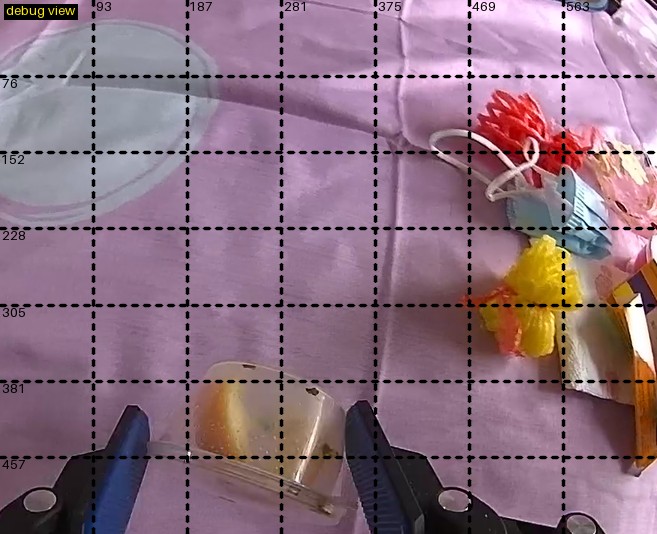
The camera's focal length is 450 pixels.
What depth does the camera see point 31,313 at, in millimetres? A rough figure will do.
167
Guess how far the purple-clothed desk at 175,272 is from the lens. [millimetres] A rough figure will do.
191
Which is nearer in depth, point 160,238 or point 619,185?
point 160,238
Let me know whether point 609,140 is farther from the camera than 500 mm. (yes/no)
No
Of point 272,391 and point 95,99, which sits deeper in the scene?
point 95,99
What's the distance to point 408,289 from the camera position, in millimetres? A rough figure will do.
214
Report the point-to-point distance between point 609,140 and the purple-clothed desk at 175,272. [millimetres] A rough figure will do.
352
